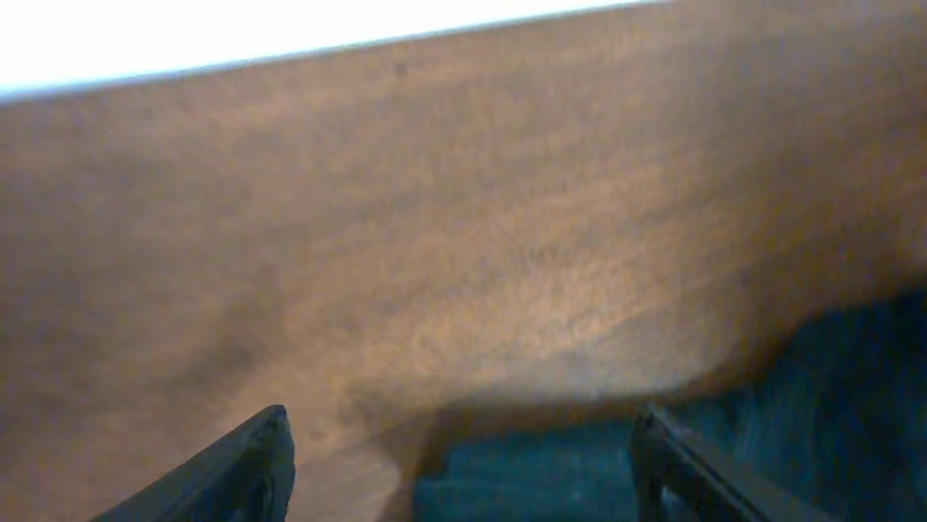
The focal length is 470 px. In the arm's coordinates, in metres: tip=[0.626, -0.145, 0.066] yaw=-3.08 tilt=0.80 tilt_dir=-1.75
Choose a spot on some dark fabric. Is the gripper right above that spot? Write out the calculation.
Dark fabric: at (826, 422)
Spot straight below the gripper: (412, 422)
Offset right in the image ≈ 0.177 m
Offset up in the image ≈ 0.000 m
Image right, in the arm's axes = (cos(yaw), sin(yaw)) = (cos(-3.08), sin(-3.08)) = (-0.998, -0.062)
Image up, in the arm's axes = (-sin(yaw), cos(yaw)) = (0.062, -0.998)
Move = offset right × image right + offset up × image up = 0.177 × (-0.998, -0.062) + 0.000 × (0.062, -0.998) = (-0.177, -0.011) m
Target = tip + move = (0.626, -0.145) + (-0.177, -0.011) = (0.449, -0.156) m
Length of the move = √((-0.177)² + (-0.011)²) = 0.177 m
Lined up (within 0.02 m)? 0.177 ≥ 0.02, so no
